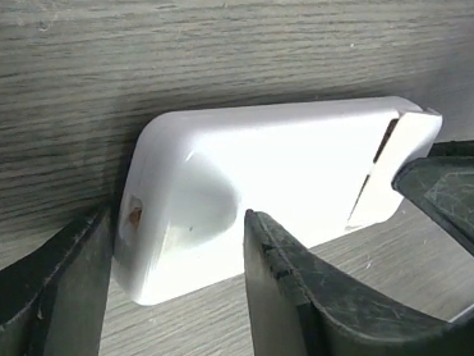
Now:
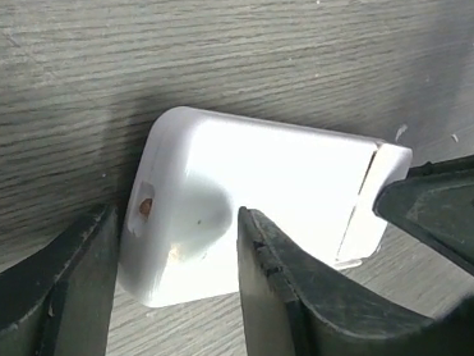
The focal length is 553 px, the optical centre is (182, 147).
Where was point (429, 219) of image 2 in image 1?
moved
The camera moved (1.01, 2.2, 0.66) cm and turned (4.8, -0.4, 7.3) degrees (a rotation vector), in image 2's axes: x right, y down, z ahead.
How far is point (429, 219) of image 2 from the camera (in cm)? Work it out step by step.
Same point in image 1: it moved, so can't triangulate
Depth ≈ 21.8 cm
